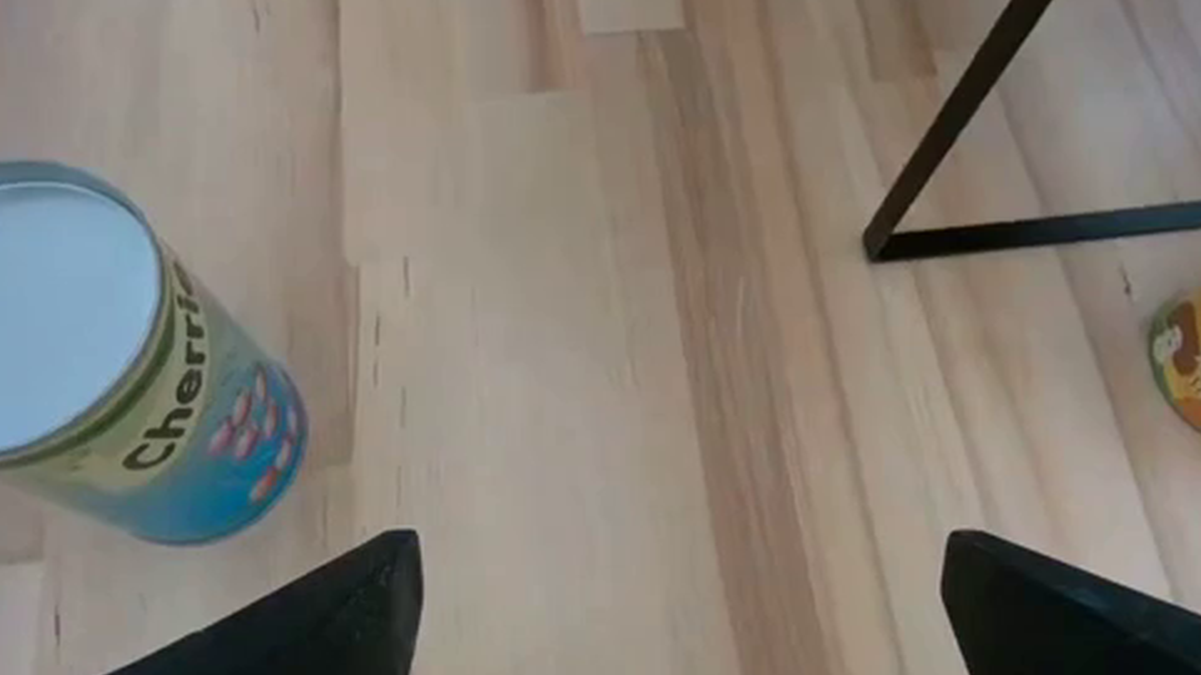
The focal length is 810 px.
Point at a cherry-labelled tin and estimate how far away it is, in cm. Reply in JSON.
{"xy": [43, 342], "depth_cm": 16.2}
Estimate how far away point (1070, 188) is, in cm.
30.4
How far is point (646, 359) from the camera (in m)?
0.272
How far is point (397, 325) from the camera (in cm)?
27.0
